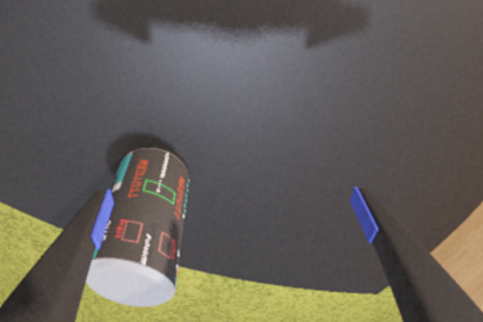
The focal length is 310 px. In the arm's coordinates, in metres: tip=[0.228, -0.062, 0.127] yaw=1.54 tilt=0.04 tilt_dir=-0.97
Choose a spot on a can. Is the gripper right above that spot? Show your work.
Can: at (142, 230)
Going straight down, the gripper lands at: (229, 70)
Gap right in the picture ≈ -0.056 m
Gap up in the picture ≈ -0.073 m
Picture right, in the arm's axes = (cos(yaw), sin(yaw)) = (cos(1.54), sin(1.54)) = (0.031, 1.000)
Picture up, in the arm's axes = (-sin(yaw), cos(yaw)) = (-1.000, 0.031)
Move = gap right × picture right + gap up × picture up = -0.056 × (0.031, 1.000) + (-0.073) × (-1.000, 0.031) = (0.071, -0.058) m
Target = tip + move = (0.228, -0.062) + (0.071, -0.058) = (0.299, -0.120) m
Length of the move = √(0.071² + (-0.058)²) = 0.092 m
Lined up (within 0.02 m)? 0.092 ≥ 0.02, so no
